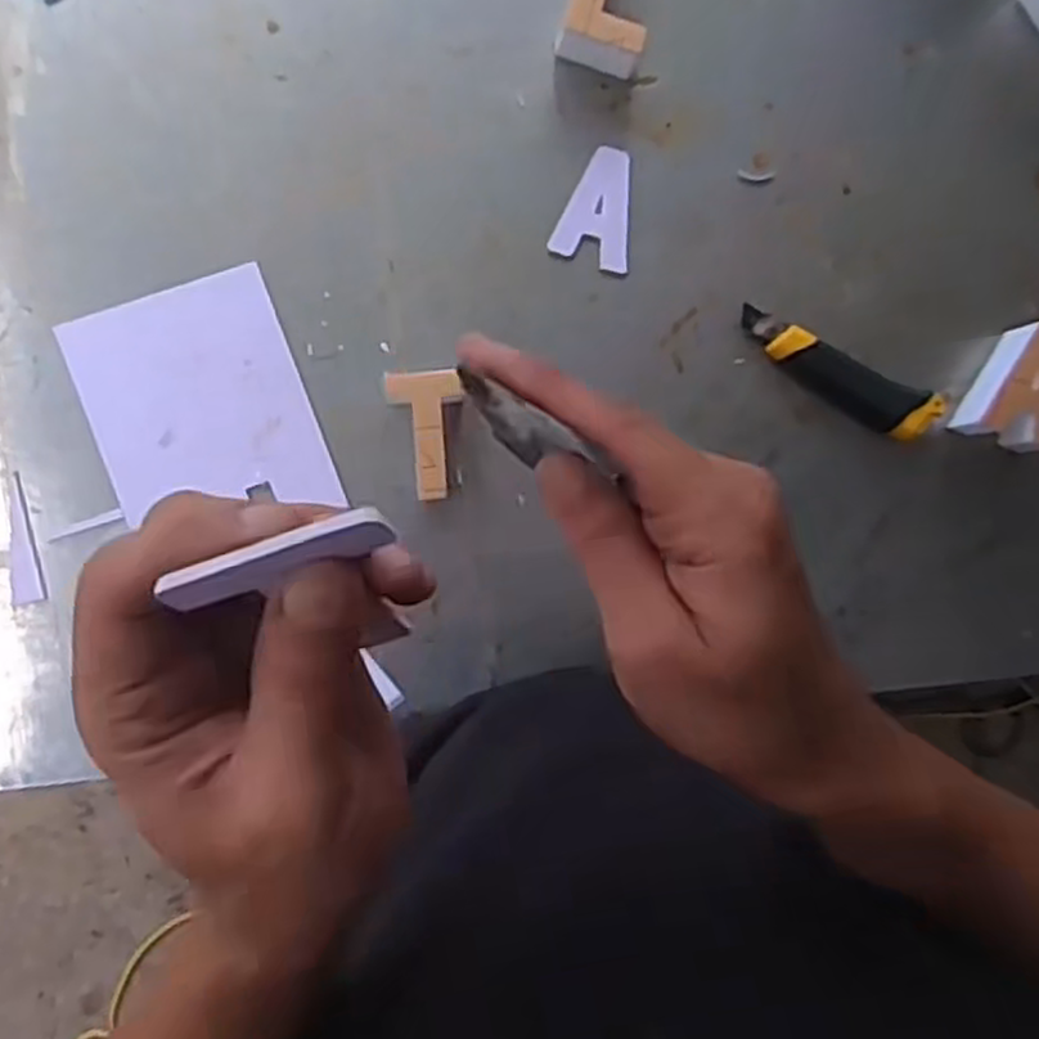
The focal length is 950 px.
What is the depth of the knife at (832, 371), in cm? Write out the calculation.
Edges: (741, 327), (935, 424)
Physical size across the line of sight ≈ 15.6 cm
Apparent size = √((935 - 741)² + (424 - 327)²) = 217 px
Depth = focal length × physical size / apparent size = 950 × 15.6 / 217 = 68.3 cm
